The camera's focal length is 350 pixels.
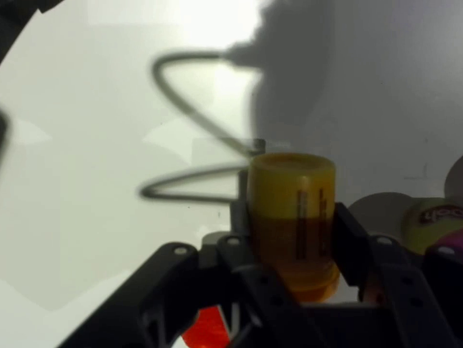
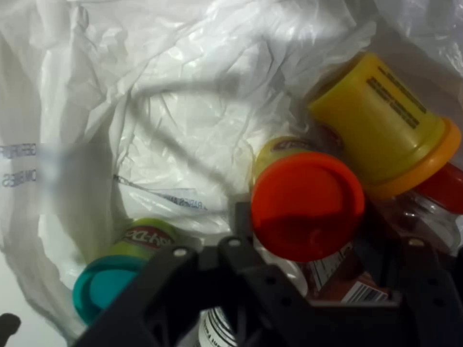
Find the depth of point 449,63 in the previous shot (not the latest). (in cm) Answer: 18.8 cm
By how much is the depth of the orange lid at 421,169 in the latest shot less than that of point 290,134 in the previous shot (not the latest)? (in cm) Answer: 6.3 cm
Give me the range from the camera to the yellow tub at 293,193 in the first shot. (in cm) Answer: 14.6 cm
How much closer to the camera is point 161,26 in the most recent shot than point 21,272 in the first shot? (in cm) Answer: 10.6 cm
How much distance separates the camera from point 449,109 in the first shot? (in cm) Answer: 19.5 cm
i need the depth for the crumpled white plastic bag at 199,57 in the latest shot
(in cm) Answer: 17.9 cm
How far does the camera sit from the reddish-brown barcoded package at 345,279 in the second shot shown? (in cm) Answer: 18.3 cm
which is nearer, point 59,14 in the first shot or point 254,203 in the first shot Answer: point 254,203 in the first shot
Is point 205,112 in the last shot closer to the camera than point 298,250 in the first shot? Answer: nope
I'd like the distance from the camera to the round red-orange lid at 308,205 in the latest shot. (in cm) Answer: 15.5 cm
